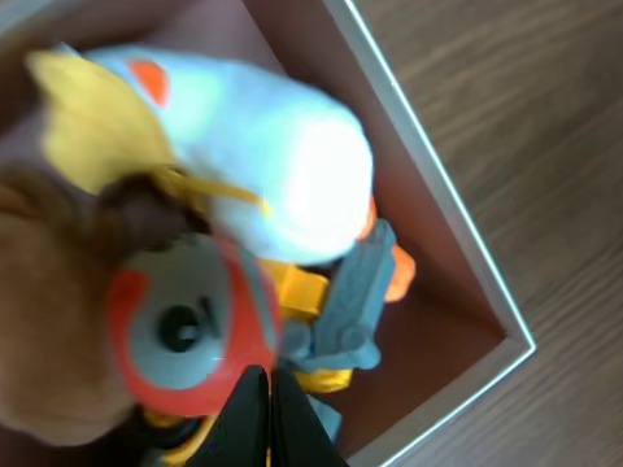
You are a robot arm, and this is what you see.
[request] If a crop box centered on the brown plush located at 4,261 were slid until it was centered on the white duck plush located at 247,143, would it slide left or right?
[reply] right
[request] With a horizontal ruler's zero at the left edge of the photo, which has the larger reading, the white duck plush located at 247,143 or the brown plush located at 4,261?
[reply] the white duck plush
